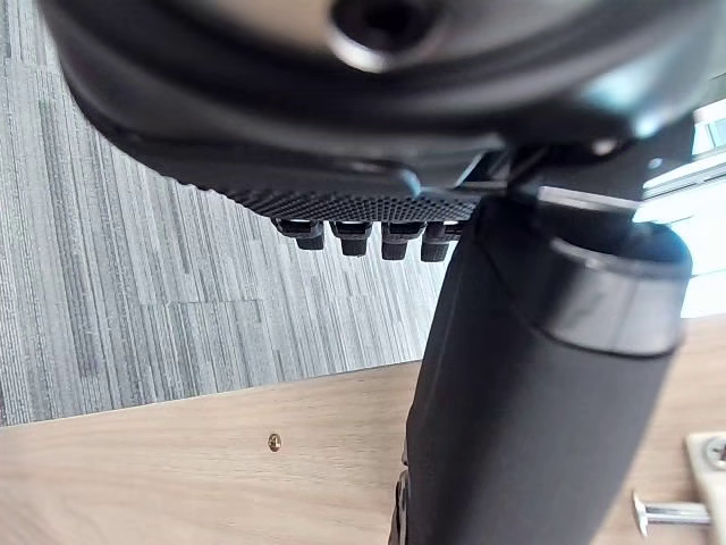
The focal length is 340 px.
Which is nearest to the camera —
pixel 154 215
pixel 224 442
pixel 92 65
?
pixel 92 65

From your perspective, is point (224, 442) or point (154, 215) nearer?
point (224, 442)

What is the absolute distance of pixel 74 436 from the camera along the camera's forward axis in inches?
11.41

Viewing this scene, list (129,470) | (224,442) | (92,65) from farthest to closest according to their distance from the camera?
(129,470) > (224,442) > (92,65)

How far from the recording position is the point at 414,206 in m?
0.07

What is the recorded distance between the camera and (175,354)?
78.1 centimetres

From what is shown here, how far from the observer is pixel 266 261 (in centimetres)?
105.7

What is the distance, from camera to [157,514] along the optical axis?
0.682ft

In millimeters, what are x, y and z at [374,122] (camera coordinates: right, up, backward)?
(0, 22, -44)

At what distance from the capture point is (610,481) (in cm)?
4.9

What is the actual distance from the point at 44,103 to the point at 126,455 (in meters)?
0.83

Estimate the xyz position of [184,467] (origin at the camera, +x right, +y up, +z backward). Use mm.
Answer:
(-115, -105, -201)

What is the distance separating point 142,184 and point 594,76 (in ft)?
3.23

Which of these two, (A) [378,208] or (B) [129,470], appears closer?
(A) [378,208]

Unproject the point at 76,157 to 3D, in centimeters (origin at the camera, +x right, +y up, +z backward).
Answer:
(-63.3, 27.9, -70.3)

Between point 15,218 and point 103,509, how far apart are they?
0.65 metres

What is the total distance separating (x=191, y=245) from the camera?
86.7cm

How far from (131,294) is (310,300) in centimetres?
54.4

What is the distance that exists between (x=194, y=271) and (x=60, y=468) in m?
0.63

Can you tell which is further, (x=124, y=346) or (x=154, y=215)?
(x=154, y=215)

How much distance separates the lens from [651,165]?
0.05 meters

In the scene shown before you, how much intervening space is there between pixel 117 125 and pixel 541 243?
6.2 cm

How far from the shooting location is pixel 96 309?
67.6 cm
